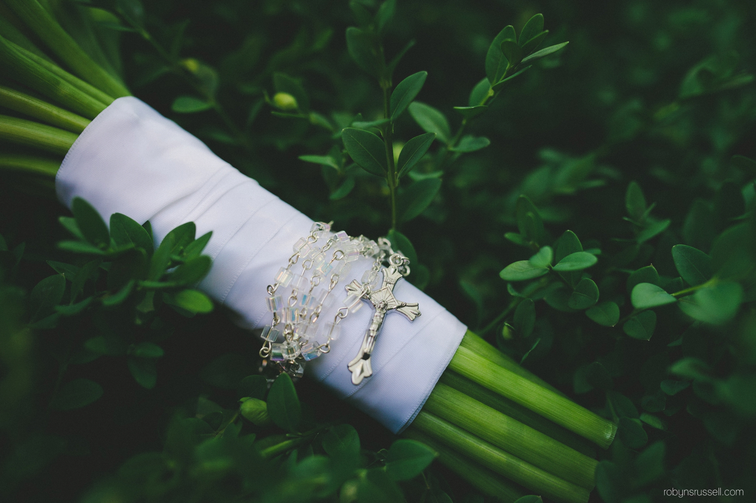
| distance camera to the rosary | 16.0 cm |
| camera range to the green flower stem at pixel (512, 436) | 16.6 cm |
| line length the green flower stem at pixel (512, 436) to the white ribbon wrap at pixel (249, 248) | 11.5 cm |
